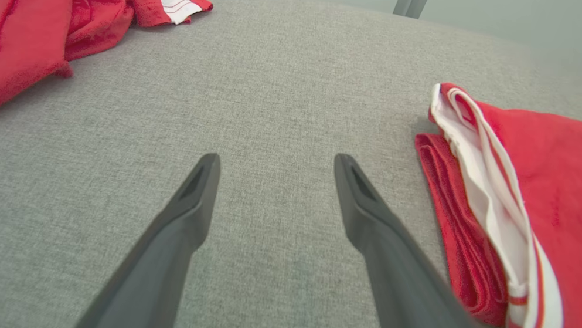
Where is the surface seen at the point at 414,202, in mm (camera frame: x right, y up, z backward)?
(70, -21, -169)

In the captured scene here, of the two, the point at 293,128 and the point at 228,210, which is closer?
the point at 228,210

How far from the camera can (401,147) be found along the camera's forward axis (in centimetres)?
19.4

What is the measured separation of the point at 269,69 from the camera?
0.225 meters

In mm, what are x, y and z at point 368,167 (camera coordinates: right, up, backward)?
(47, -2, -179)

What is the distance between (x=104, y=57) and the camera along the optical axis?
205 millimetres

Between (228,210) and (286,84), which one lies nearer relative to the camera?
(228,210)

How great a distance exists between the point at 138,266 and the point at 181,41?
0.720 feet

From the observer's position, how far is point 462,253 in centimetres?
15.0

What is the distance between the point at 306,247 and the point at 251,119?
0.089 meters

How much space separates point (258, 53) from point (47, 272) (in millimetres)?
202

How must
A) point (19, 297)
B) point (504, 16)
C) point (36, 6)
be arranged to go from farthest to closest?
point (504, 16) → point (36, 6) → point (19, 297)

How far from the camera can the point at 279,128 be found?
187mm

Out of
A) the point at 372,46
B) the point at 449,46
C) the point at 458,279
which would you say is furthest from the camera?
the point at 449,46

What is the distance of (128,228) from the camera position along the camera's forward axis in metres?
0.135

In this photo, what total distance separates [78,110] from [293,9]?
246 millimetres

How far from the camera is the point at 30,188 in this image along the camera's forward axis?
0.445 feet

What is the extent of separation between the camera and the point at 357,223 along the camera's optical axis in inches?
3.51

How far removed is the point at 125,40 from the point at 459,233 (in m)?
0.271

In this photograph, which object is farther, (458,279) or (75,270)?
(458,279)

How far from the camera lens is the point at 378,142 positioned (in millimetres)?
193

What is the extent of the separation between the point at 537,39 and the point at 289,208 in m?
0.885

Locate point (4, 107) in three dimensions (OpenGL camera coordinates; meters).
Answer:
(-0.180, 0.035, -0.160)
